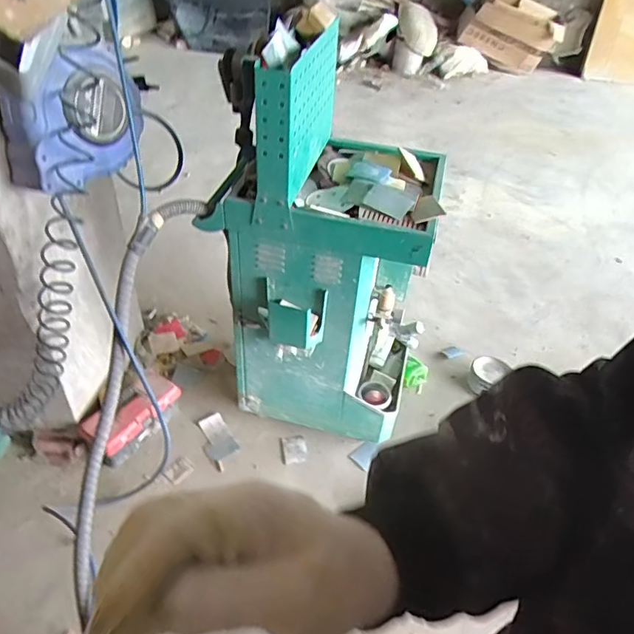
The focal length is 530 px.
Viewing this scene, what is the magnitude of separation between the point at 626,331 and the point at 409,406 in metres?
0.887

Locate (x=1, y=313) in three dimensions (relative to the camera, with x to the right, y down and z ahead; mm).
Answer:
(-770, -8, 1290)

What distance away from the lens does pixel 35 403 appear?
148.9cm

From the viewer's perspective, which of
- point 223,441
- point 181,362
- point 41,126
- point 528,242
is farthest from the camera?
point 528,242

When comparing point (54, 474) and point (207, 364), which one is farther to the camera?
point (207, 364)

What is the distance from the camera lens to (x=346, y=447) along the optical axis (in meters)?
1.645

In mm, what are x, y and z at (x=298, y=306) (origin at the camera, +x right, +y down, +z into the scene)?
(-45, -27, 1323)

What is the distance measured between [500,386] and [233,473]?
4.327 ft

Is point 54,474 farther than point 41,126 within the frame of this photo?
Yes

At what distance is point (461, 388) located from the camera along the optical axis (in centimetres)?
188.1

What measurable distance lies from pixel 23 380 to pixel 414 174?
1.160 m

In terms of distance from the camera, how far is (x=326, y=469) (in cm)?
161.9

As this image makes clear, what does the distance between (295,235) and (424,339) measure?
97.4 centimetres

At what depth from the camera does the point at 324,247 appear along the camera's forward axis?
1186 millimetres

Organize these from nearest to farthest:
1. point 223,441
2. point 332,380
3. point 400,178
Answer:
point 400,178 → point 332,380 → point 223,441

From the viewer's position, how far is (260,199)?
114.5 cm

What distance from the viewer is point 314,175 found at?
1309 millimetres

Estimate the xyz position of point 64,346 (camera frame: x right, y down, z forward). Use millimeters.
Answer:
(-642, 76, 1349)

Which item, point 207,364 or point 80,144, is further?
point 207,364

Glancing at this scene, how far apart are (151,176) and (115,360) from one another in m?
0.453

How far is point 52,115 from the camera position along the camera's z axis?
1041 mm

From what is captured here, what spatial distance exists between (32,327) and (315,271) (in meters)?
0.716

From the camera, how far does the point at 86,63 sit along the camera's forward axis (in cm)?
104.7
